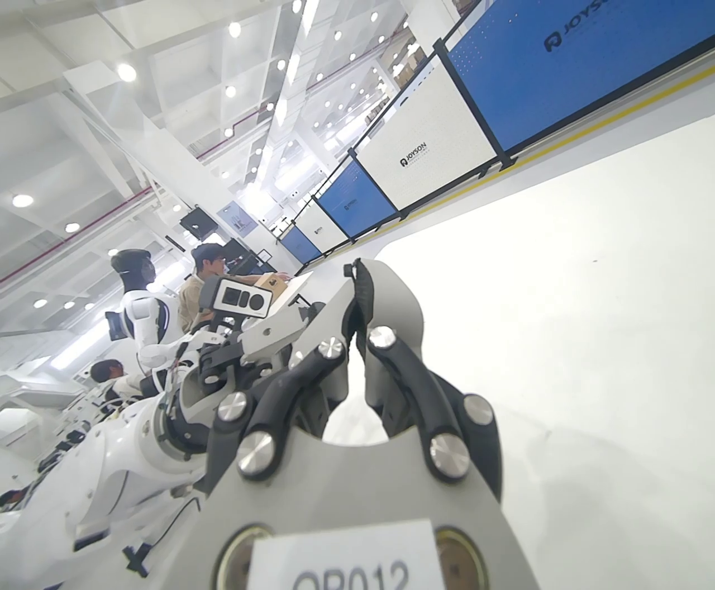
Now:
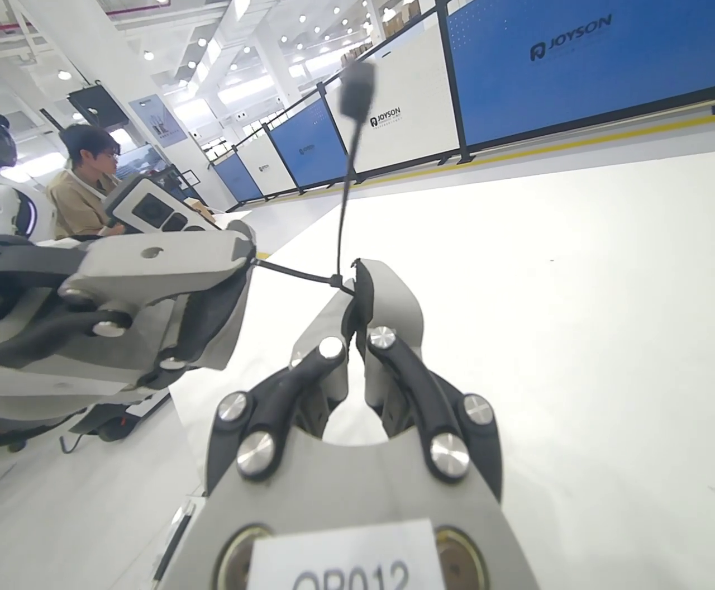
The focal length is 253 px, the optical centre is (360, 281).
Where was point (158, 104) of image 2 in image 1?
[235, 206]
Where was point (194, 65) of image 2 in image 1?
[255, 169]
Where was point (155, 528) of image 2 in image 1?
out of view
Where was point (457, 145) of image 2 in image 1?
[493, 154]
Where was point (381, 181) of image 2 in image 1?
[426, 210]
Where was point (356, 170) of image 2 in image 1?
[398, 208]
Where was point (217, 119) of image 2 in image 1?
[277, 203]
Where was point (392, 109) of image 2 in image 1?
[419, 146]
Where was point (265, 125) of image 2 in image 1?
[313, 196]
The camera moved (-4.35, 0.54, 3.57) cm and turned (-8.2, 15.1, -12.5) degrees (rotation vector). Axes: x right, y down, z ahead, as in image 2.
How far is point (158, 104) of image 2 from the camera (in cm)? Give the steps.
Match in image 1: (235, 206)
Lens distortion: small
Without the rotation = (235, 206) rotated by (8.2, -15.1, 12.5) degrees = (155, 104)
Parallax in x = 155 - 158 = -3 px, too small to triangulate
Depth ≈ 387.5 cm
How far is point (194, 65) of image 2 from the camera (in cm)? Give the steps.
Match in image 1: (255, 169)
Lens distortion: small
Without the rotation = (255, 169) rotated by (8.2, -15.1, 12.5) degrees = (191, 65)
Parallax in x = 191 - 194 = -3 px, too small to triangulate
Depth ≈ 492.8 cm
